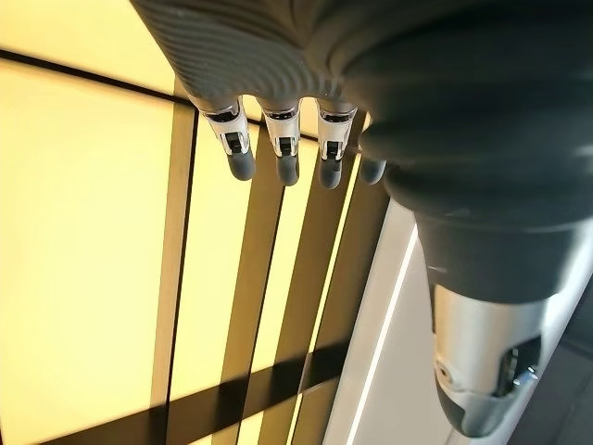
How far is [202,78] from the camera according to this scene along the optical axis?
91mm

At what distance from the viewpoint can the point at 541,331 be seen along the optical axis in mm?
62

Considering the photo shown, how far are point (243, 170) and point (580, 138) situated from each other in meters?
0.136

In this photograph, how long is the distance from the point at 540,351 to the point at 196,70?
0.377ft

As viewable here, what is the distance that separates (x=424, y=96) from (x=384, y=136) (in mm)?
11

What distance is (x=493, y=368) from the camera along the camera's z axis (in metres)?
0.066

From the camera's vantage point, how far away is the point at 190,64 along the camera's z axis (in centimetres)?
8.5

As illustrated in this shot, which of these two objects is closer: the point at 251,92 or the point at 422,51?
the point at 422,51

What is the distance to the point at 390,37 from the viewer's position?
2.09 inches

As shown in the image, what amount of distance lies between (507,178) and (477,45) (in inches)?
0.91

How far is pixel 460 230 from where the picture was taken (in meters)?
0.060

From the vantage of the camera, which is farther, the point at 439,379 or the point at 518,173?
the point at 439,379

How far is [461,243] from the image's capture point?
6.1 centimetres

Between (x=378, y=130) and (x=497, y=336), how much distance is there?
52 millimetres

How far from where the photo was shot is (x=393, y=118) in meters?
0.061

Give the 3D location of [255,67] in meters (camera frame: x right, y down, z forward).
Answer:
(-0.014, -0.049, 0.083)

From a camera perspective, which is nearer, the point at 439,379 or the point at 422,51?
the point at 422,51

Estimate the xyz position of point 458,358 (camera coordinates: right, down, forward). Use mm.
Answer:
(37, 29, 70)

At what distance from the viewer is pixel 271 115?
147 mm

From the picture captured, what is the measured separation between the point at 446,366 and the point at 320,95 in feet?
0.292

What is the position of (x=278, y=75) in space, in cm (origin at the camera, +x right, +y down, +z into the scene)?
(-0.7, -4.8, 8.6)
